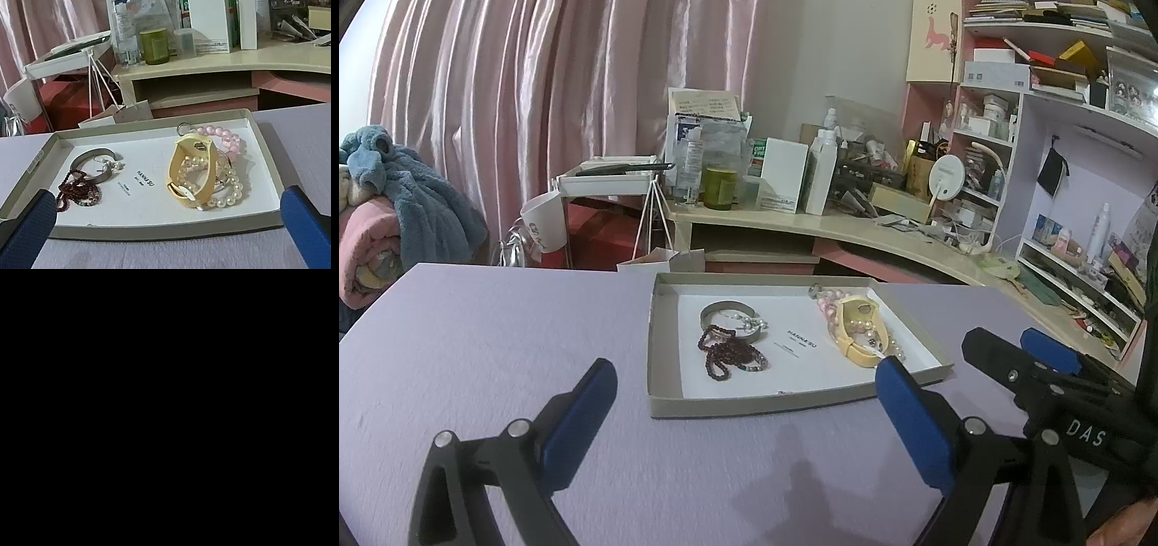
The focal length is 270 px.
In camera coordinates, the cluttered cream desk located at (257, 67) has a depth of 64.0 centimetres.
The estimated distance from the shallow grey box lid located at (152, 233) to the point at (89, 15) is 93.0 centimetres.
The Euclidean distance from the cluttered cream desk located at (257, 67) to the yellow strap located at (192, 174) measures 44.5 centimetres.
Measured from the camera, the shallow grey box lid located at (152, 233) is 22.4 centimetres away.
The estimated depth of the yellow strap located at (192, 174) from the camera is 30.7 centimetres.
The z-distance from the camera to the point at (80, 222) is 26.6 centimetres.
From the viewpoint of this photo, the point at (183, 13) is 73.2 centimetres away.
